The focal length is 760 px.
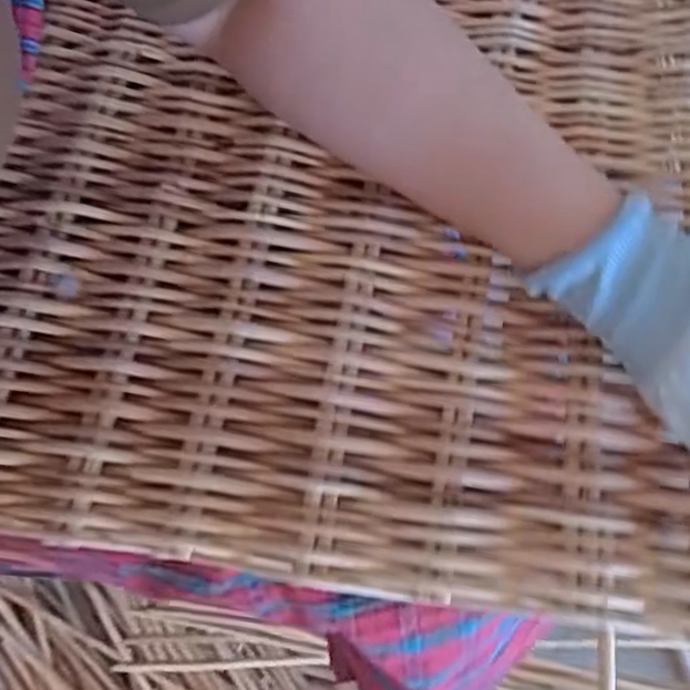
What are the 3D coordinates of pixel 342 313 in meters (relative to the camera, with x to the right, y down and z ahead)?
(0.001, -0.016, 0.341)

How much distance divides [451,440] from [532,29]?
21.2 centimetres

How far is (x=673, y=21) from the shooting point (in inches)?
13.85

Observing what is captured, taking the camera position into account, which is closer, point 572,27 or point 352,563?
point 352,563

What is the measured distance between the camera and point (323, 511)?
12.56 inches

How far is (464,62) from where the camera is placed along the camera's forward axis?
309 millimetres

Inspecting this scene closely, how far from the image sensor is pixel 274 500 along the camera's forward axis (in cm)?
32.7

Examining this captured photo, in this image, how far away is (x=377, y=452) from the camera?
0.327 meters

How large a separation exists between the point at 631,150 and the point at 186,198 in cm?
21.4

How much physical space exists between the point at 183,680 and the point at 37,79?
58.4 centimetres

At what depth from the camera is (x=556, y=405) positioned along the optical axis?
1.051 ft

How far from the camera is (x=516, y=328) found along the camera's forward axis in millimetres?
335

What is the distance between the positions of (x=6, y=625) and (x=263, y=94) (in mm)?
596

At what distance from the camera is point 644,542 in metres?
0.306

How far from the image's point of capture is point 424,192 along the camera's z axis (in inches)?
13.08

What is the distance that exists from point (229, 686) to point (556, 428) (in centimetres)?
59.2

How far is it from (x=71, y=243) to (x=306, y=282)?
0.111 m

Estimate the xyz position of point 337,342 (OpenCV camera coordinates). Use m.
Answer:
(-0.001, -0.004, 0.338)

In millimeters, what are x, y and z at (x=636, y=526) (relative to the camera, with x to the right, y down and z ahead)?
(116, 68, 307)

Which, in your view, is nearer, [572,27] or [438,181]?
[438,181]
